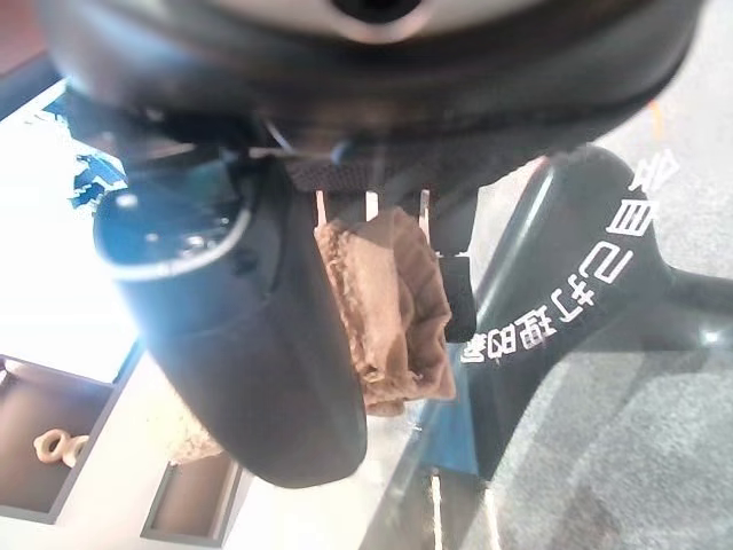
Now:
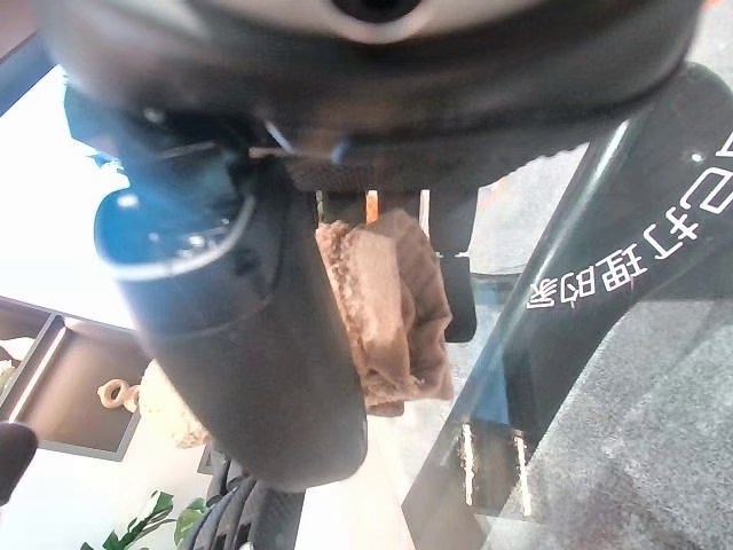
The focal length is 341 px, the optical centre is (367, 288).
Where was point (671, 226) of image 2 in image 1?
[572, 291]
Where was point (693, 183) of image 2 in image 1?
[588, 255]
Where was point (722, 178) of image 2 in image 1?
[610, 251]
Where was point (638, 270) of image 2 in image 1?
[549, 331]
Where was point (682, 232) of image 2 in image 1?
[581, 297]
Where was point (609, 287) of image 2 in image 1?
[527, 345]
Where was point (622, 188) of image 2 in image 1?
[536, 255]
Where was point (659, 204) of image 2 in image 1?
[563, 271]
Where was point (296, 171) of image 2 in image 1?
on the gripper
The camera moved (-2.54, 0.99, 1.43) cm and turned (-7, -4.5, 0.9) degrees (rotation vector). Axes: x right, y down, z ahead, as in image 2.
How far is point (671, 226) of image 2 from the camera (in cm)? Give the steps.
Match in image 1: (572, 291)
Lens distortion: small
Without the rotation = (572, 291) rotated by (7, 4.5, -0.9) degrees = (612, 245)
Disparity in x = 612 − 671 = -59 px
Pixels from centre = 612 − 367 = 245 px
Depth = (focal length × move right − pixels from centre × move ahead) / disparity = (341 × (-2.54) − 245 × 1.43) / (-59) = (-866.14 − 350.35) / (-59) = -1216.49 / (-59) = 20.6 cm
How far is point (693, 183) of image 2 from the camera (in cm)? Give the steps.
Match in image 1: (588, 255)
Lens distortion: small
Without the rotation = (588, 255) rotated by (7, 4.5, -0.9) degrees = (633, 205)
Disparity in x = 633 − 693 = -60 px
Pixels from centre = 633 − 367 = 266 px
Depth = (focal length × move right − pixels from centre × move ahead) / disparity = (341 × (-2.54) − 266 × 1.43) / (-60) = (-866.14 − 380.38) / (-60) = -1246.52 / (-60) = 20.8 cm
